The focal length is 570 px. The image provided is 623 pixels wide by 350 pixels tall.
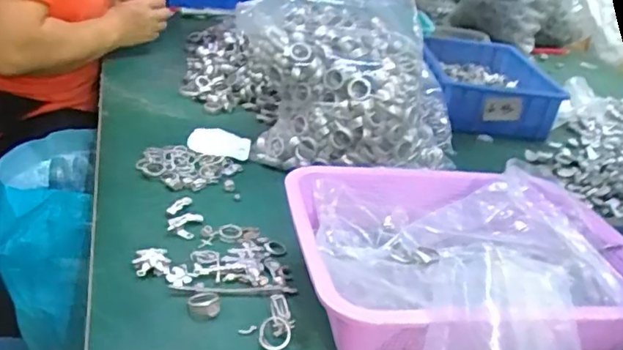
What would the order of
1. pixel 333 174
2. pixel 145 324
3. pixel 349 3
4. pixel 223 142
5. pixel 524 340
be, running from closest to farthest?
1. pixel 524 340
2. pixel 145 324
3. pixel 333 174
4. pixel 349 3
5. pixel 223 142

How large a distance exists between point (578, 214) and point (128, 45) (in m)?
0.79

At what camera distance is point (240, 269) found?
520 mm

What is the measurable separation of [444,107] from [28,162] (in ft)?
2.08

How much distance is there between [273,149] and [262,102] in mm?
189

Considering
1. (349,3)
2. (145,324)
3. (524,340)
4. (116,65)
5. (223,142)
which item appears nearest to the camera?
(524,340)

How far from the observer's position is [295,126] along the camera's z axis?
70.3cm

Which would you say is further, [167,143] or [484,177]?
[167,143]

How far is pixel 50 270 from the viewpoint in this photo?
69.3 centimetres

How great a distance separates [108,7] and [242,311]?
2.300 ft

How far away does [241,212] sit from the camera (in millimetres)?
610

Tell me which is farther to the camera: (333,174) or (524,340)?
(333,174)

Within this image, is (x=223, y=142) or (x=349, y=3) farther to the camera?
(x=223, y=142)

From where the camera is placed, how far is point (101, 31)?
0.93 metres

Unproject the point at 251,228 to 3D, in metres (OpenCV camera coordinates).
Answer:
(-0.061, 0.054, 0.582)

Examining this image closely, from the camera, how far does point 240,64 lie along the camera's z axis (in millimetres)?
947

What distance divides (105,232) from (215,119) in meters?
0.34

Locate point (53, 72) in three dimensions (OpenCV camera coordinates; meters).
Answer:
(-0.413, -0.165, 0.911)

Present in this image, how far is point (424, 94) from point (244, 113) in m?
0.27

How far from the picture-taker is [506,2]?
1389 millimetres

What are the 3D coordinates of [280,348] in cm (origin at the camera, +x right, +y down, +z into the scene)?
(-2.4, 13.5, 44.2)

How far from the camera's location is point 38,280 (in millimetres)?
705

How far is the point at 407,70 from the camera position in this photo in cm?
67.2
